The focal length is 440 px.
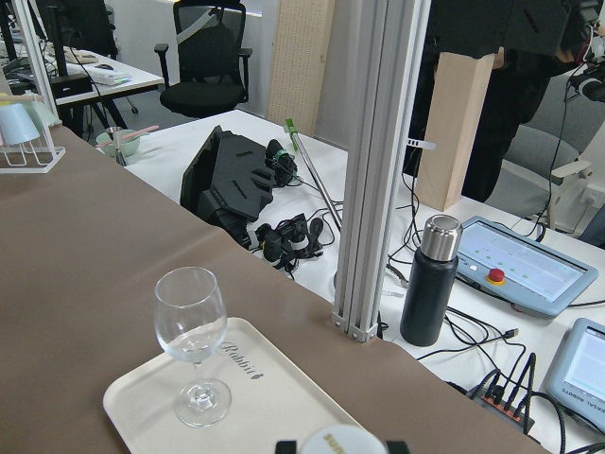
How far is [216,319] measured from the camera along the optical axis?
458 mm

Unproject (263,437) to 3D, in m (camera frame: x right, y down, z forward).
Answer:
(-0.048, 0.254, 0.524)

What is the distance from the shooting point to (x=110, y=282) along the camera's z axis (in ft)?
2.47

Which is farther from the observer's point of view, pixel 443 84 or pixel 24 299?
pixel 443 84

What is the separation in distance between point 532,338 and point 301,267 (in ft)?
1.53

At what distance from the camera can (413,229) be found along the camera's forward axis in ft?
3.58

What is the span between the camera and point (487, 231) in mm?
1044

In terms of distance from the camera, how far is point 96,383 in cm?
58.4

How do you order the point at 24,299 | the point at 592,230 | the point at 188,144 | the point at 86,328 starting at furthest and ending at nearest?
the point at 188,144
the point at 592,230
the point at 24,299
the point at 86,328

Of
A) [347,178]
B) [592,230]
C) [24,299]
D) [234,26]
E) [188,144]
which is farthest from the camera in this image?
[234,26]

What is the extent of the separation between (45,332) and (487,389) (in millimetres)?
676

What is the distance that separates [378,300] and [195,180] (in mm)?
583

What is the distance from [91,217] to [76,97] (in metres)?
1.29

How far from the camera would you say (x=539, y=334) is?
810mm

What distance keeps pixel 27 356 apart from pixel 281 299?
375 millimetres

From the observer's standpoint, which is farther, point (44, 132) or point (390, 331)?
point (44, 132)

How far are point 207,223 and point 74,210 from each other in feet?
0.98

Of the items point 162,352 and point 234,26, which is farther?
point 234,26

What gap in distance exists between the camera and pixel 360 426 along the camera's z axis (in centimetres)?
53.8

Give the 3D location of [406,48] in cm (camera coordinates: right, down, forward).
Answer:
(10.0, -17.1, 42.2)

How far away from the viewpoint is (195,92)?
2948 millimetres

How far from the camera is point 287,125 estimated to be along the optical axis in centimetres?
141.2

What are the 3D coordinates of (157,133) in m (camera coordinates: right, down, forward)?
(-0.528, -0.331, 1.578)
